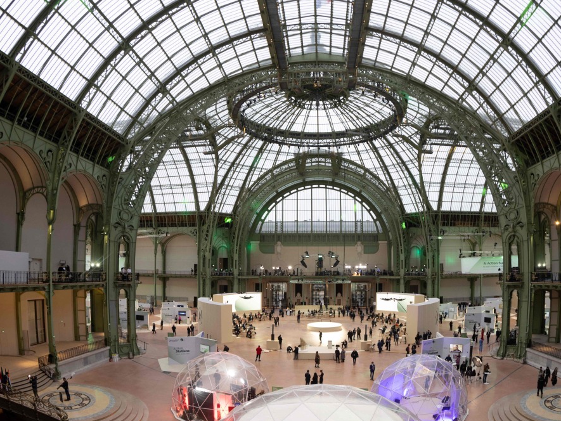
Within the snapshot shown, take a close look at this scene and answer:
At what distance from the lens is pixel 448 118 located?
103 feet

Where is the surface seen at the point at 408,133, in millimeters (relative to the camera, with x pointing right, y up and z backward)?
(14109, 8452, -49854)

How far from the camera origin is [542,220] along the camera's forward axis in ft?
113

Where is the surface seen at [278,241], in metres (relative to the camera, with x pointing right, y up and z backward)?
(-0.24, -4.63, -66.61)

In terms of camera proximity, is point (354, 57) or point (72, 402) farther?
point (354, 57)

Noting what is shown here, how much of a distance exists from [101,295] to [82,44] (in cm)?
1883

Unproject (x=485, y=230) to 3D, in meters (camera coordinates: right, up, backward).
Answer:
(26.09, -2.55, -57.02)

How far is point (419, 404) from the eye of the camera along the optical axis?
19.2 meters

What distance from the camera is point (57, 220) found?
3348cm

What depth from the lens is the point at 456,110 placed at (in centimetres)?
3126

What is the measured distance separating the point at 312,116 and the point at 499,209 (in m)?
23.9

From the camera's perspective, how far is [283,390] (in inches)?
550

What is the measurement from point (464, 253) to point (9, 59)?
5492 centimetres

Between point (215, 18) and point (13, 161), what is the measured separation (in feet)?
50.3

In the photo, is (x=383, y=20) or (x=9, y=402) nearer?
(x=9, y=402)

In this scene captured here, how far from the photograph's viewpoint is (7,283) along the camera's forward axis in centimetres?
2429

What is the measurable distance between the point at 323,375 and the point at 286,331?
17.3 meters

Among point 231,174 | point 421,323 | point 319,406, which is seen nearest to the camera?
point 319,406

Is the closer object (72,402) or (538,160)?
(72,402)

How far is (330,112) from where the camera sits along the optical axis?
49.0 m

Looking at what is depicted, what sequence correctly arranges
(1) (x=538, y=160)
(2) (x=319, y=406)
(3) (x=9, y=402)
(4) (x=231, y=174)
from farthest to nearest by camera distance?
1. (4) (x=231, y=174)
2. (1) (x=538, y=160)
3. (3) (x=9, y=402)
4. (2) (x=319, y=406)

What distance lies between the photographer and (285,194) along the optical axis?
2606 inches

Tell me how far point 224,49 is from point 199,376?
22.5m
